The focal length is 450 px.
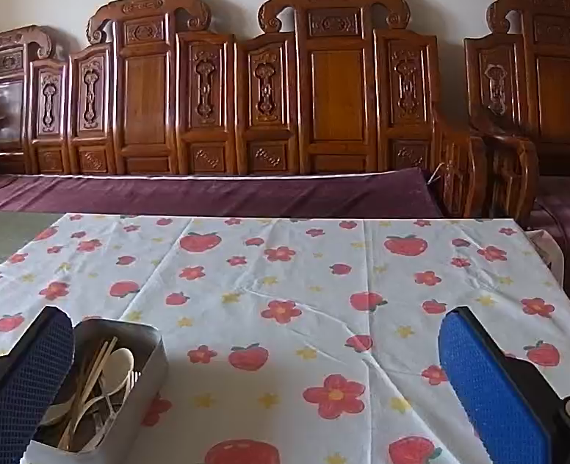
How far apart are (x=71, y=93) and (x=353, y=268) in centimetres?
144.8

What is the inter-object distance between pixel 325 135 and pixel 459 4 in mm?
682

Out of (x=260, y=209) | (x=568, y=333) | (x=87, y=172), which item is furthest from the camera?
(x=87, y=172)

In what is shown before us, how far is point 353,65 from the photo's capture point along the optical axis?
143.6 cm

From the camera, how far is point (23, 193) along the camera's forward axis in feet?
4.879

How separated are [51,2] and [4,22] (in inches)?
11.71

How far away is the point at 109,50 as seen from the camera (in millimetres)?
1552

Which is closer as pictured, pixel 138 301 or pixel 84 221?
pixel 138 301

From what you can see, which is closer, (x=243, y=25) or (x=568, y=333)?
(x=568, y=333)

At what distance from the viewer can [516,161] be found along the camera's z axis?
3.280 feet

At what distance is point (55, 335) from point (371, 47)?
58.85 inches

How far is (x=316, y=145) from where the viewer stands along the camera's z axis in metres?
1.512

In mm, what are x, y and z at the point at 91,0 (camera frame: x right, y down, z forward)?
(-774, -920, 1526)

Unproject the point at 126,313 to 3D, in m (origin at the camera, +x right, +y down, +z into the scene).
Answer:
(-0.236, 0.126, 0.646)

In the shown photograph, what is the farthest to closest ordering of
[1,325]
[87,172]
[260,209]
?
[87,172] → [260,209] → [1,325]

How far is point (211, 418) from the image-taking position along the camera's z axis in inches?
18.23

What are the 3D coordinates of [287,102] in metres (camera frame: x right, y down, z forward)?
(0.011, -0.438, 1.497)

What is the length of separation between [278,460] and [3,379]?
1.276 feet

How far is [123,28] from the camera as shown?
4.982 feet

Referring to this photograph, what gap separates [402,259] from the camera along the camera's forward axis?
763 mm

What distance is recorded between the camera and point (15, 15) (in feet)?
5.200

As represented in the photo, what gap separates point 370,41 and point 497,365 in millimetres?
1491

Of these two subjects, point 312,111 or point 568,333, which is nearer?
point 568,333
